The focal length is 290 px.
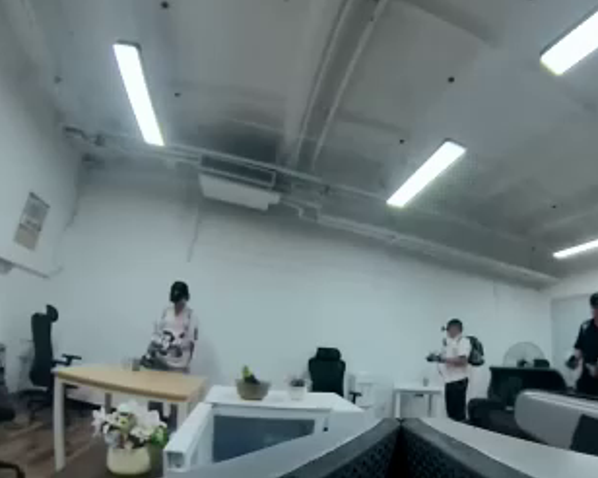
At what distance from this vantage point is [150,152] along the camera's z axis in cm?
373.0

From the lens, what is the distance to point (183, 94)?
3288mm

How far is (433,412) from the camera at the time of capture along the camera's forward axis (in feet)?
11.188

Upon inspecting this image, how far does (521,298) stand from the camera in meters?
4.623

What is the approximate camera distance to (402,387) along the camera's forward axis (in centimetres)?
321.9

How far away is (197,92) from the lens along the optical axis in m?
3.236

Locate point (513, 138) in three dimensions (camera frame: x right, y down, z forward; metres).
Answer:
(2.476, -1.315, 2.860)

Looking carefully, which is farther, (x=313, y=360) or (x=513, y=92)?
(x=313, y=360)

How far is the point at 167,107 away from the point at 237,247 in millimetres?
1975

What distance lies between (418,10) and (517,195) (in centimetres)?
336.2

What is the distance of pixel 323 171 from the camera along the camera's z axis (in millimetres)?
4434

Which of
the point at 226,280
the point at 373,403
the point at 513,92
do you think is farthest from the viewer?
the point at 226,280

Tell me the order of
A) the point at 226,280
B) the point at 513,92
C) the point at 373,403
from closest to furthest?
the point at 513,92 → the point at 373,403 → the point at 226,280

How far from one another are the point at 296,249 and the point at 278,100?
2.019 meters

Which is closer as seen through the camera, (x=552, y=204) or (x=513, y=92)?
(x=513, y=92)

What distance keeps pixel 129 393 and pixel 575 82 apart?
459.9cm

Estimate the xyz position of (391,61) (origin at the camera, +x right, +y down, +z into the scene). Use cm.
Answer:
(76.9, -170.7, 251.1)

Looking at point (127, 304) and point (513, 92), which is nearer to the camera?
point (513, 92)

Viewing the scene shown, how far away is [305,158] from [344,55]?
1.728 meters

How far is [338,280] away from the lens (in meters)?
4.253

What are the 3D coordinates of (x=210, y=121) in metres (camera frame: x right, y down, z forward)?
(-1.121, -1.439, 3.685)

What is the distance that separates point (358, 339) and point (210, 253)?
237.6 centimetres

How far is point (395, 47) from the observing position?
2.367 metres
